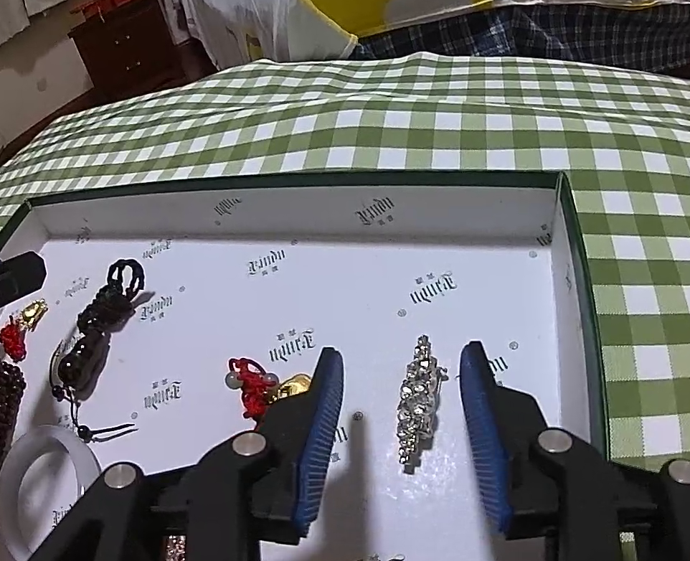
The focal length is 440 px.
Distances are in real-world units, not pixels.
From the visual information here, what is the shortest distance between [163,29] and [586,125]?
209.1 centimetres

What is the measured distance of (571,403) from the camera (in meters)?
0.118

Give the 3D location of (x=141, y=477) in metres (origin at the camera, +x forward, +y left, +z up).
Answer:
(0.070, 0.039, -0.037)

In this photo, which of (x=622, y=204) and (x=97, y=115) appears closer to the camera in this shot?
(x=622, y=204)

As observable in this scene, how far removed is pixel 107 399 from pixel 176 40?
92.95 inches

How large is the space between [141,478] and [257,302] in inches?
4.71

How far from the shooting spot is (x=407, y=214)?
18.1cm

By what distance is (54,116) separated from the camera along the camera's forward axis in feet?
6.429

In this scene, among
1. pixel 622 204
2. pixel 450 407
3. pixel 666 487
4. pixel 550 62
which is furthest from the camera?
pixel 550 62

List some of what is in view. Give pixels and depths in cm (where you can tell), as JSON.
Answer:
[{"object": "black knotted cord pendant", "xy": [98, 327]}, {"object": "white bangle", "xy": [41, 478]}, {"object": "rhinestone clip", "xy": [419, 406], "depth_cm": 14.1}]

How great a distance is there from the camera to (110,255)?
0.234 meters

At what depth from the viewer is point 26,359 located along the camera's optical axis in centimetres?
19.8

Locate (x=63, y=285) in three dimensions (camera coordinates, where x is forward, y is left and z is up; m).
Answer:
(0.229, 0.173, -0.006)

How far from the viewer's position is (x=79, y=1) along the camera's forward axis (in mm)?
1626

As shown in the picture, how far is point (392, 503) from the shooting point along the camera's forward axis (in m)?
0.123

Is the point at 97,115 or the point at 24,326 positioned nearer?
the point at 24,326

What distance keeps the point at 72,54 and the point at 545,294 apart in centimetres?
258.8

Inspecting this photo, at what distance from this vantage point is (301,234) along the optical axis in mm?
204
